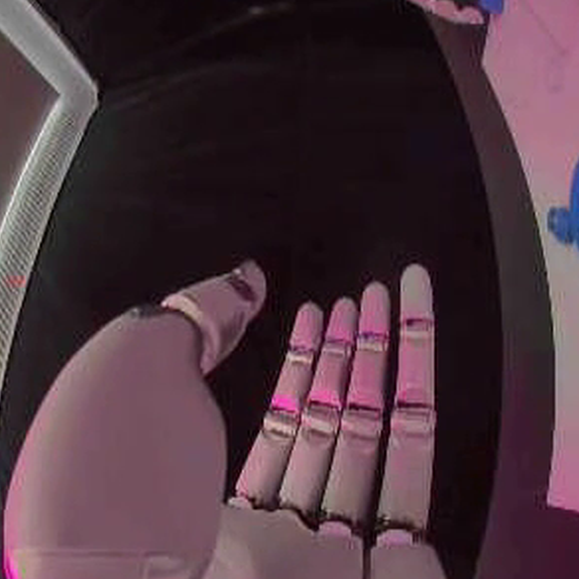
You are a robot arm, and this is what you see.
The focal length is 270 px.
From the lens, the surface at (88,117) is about 1132 millimetres away.
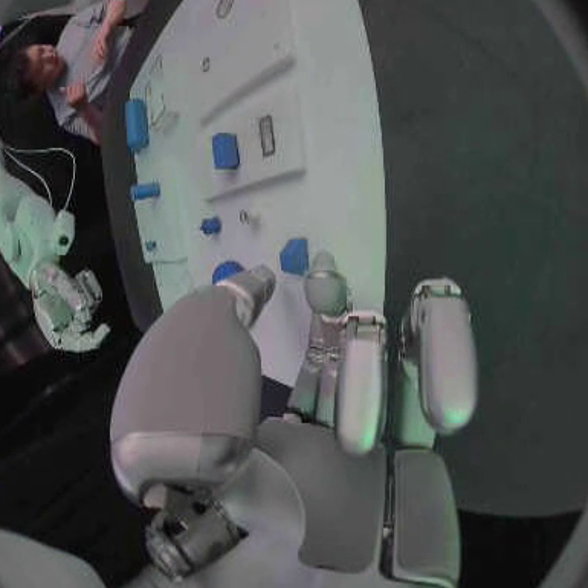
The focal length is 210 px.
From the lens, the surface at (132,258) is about 408 millimetres away.
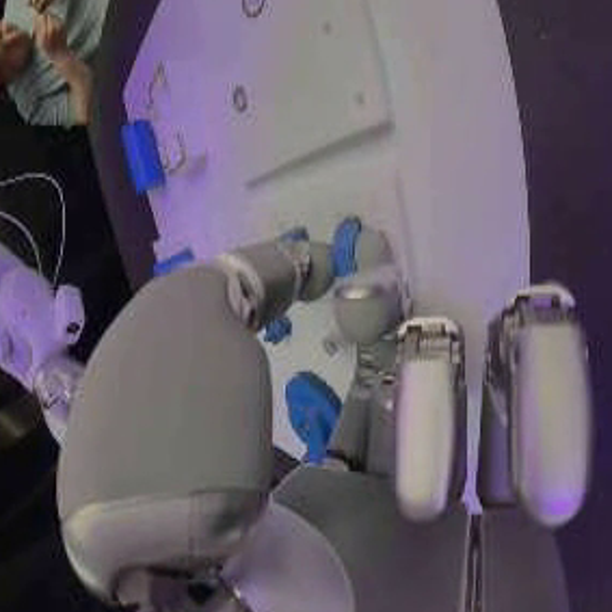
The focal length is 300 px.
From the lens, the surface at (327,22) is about 106 millimetres away.
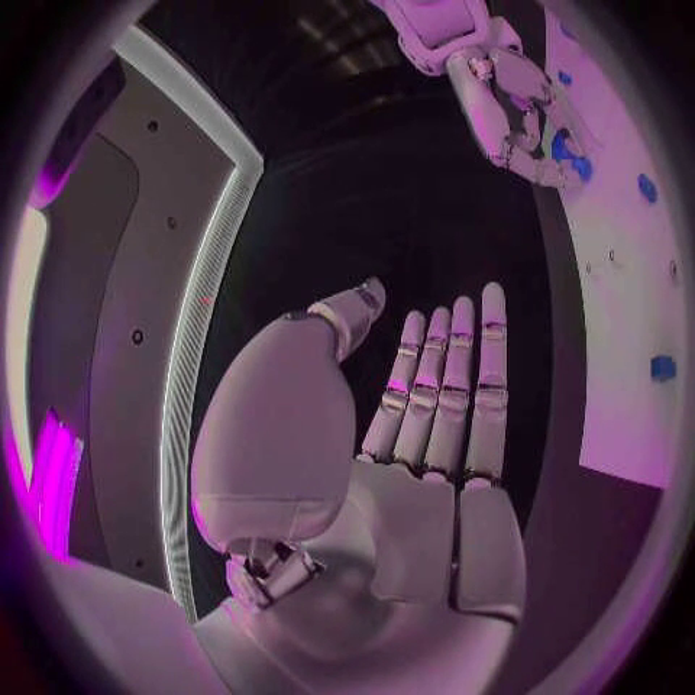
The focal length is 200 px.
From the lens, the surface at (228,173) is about 1018 millimetres away.
